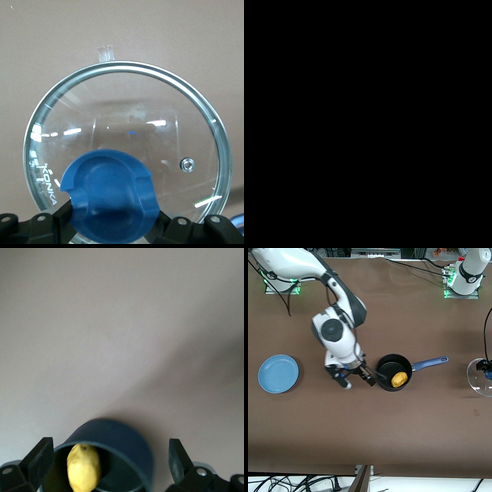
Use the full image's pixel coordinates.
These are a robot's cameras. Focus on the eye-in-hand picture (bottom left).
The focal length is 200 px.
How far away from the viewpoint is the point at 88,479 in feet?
0.93

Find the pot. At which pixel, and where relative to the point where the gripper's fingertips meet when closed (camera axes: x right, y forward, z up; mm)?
[129,443], offset (19, 121, -47)

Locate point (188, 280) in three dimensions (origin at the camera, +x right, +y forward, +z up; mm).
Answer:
(89, 262, 121)

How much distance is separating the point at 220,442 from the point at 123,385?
0.17 meters

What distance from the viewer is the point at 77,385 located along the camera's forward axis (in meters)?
0.34

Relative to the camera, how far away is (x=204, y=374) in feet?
0.92

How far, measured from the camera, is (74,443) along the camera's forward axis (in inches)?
10.42

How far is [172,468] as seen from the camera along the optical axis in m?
0.14

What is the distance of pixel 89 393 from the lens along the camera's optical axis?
0.33 metres

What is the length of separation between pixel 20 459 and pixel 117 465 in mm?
218

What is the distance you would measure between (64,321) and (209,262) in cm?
22.5

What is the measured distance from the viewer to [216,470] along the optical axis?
30.3cm

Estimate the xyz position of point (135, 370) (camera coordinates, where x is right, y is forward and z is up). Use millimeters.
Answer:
(22, 305, -1)

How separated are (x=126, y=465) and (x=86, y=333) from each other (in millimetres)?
225

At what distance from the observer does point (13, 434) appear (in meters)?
0.40

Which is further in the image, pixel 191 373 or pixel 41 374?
pixel 41 374

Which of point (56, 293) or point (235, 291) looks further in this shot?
point (56, 293)

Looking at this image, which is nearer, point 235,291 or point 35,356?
point 235,291
